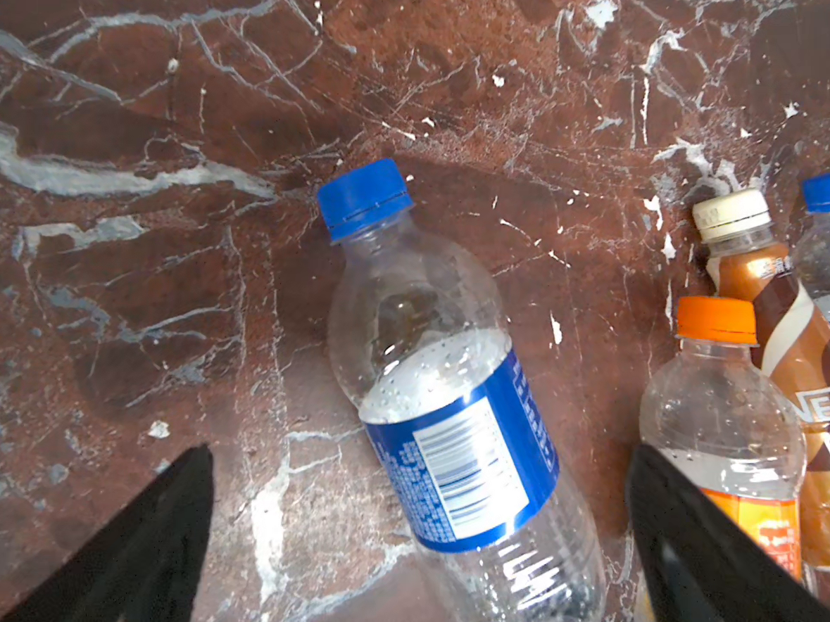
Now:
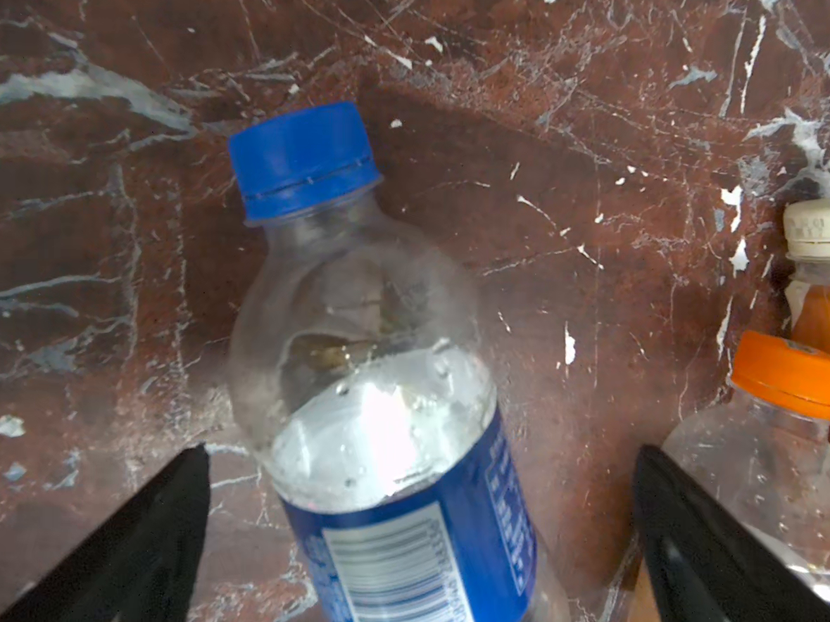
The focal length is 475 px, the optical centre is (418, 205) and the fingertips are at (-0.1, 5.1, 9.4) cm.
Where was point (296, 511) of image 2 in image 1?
[388, 426]
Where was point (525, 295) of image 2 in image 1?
[518, 292]
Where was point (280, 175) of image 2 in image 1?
[353, 206]
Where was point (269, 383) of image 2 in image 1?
[361, 353]
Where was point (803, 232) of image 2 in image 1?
[706, 221]
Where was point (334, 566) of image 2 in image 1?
[423, 460]
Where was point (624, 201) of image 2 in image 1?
[575, 215]
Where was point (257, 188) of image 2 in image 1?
[340, 216]
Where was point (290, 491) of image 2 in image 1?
[386, 413]
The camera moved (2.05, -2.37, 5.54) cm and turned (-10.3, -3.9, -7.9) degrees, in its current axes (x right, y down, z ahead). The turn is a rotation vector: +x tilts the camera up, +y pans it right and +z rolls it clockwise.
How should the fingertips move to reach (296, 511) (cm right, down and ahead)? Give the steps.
Match in image 1: (388, 426)
Lens distortion: small
Without the rotation = (388, 426) rotated by (10.3, 3.9, 7.9) degrees = (399, 325)
Parallax in y = 325 - 511 = -186 px
Pixels from centre = 325 - 205 = 120 px
Depth = (focal length · move down - pixels from centre · move ahead) / parallax = (475 · (-2.37) - 120 · 5.54) / (-186) = (-1125.75 - 664.8) / (-186) = -1790.55 / (-186) = 9.6 cm
Right of the camera ≈ -2.5 cm
Down from the camera ≈ 5.8 cm
From the fingertips = (right, down, depth) - fingertips = (-2.5, 5.8, 9.6) - (-0.1, 5.1, 9.4) = (-2.4, 0.7, 0.2) cm
If I closed now, would that point be between the fingertips? maybe
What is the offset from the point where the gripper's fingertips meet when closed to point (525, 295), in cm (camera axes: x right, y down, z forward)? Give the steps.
Match in image 1: (518, 292)
Lens distortion: small
Without the rotation = (518, 292) rotated by (10.3, 3.9, 7.9) degrees = (543, 222)
Parallax in y = 222 - 295 = -73 px
Pixels from centre = 222 - 205 = 17 px
Depth = (focal length · move down - pixels from centre · move ahead) / parallax = (475 · (-2.37) - 17 · 5.54) / (-73) = (-1125.75 - 94.18) / (-73) = -1219.93 / (-73) = 16.7 cm
Right of the camera ≈ 3.8 cm
Down from the camera ≈ 2.9 cm
From the fingertips = (right, down, depth) - fingertips = (3.8, 2.9, 16.7) - (-0.1, 5.1, 9.4) = (3.9, -2.2, 7.3) cm
If I closed now, would that point be between the fingertips? no
